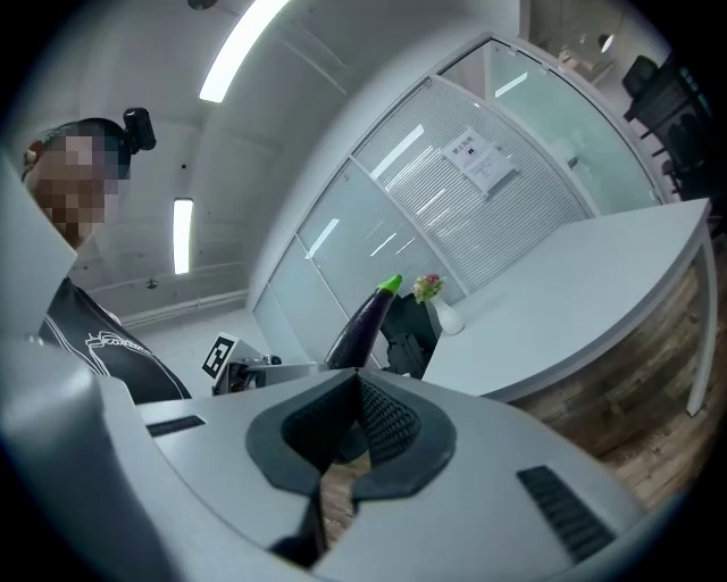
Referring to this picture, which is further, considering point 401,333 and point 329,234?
point 329,234

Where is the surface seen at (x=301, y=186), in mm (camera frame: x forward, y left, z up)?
(1888, 758, 1247)

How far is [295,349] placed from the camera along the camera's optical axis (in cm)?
264.7

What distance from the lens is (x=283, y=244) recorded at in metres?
2.262

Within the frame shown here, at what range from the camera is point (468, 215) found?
1.102 metres

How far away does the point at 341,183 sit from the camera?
5.295 feet

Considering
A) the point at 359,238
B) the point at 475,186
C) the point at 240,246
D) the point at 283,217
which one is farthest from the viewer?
the point at 240,246

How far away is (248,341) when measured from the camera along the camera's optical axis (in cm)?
299.9

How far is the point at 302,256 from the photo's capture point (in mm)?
2105

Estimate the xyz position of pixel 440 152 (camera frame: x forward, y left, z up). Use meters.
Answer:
(1.084, -0.609, 1.063)

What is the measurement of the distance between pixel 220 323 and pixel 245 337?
588mm

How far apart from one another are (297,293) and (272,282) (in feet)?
2.191

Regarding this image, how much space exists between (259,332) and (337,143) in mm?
3584

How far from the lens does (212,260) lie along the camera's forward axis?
112.80 inches

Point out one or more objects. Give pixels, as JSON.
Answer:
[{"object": "eggplant", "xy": [364, 324]}]

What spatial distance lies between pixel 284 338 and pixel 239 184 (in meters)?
2.630

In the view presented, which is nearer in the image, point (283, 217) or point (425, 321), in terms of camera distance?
point (425, 321)

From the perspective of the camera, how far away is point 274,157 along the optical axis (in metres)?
2.065
